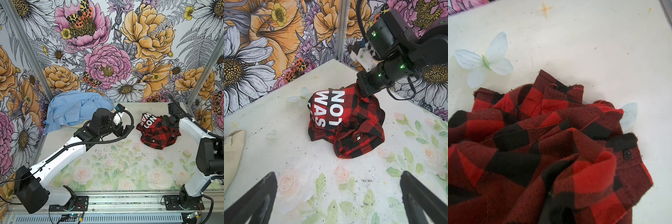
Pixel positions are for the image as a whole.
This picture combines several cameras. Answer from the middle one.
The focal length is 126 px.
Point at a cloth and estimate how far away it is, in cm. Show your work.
Pixel: (350, 124)
Edges: (339, 89), (353, 158)
Apparent span = sqrt((353 - 339)**2 + (158 - 89)**2) = 70 px
Actual span ~ 19.9 cm
Depth = focal length * actual span / apparent span = 126 * 19.9 / 70 = 35.8 cm
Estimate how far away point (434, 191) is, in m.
0.369
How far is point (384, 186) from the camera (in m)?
0.364
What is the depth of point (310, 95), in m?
0.556
